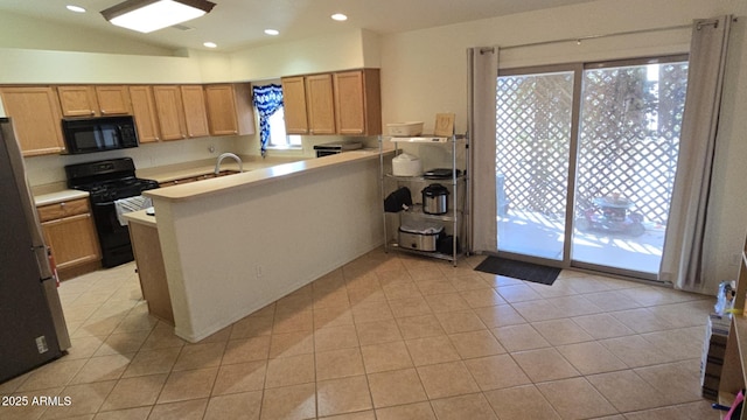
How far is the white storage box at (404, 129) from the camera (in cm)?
423.0
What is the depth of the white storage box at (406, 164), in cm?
434.4
